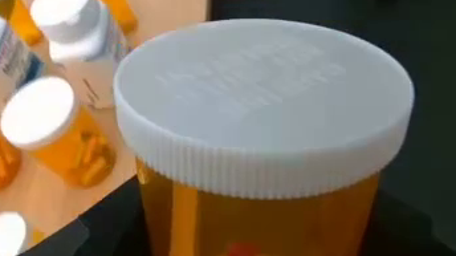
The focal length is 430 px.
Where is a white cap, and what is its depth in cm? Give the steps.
Pixel: (264, 104)
Edge pixels: (117, 109), (410, 109)
Span in pixels = 410 - 117 = 293 px
True span: about 3.8 cm
Distance = focal length * true span / span in pixels = 430 * 3.8 / 293 = 5.6 cm
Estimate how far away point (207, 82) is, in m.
0.060
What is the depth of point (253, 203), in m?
0.054
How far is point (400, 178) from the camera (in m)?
0.275
